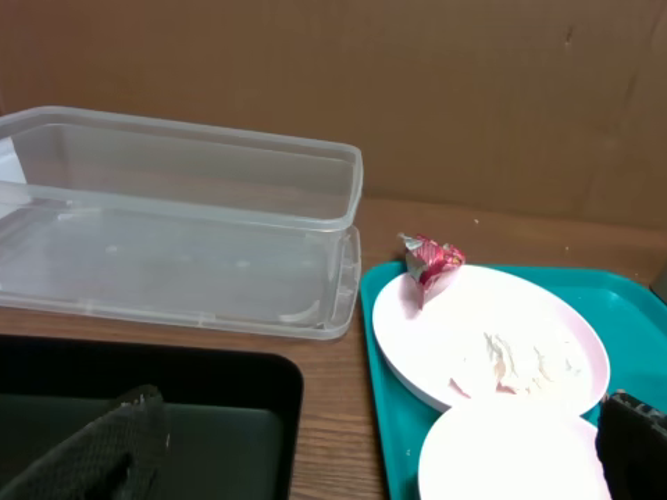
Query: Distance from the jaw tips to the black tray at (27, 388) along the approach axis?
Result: Still 13.4 cm.
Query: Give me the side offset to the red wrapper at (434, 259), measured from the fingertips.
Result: That's 4.5 cm to the right.
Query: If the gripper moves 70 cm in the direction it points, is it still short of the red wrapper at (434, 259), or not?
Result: no
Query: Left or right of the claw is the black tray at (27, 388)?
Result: Going by the photo, left.
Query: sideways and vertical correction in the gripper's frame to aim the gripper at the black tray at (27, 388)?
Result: Go 21.5 cm to the left and 12.0 cm down.
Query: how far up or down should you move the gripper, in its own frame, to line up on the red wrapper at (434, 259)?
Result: It's 11.5 cm down in the gripper's frame.
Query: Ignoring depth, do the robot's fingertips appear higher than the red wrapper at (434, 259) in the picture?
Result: No.
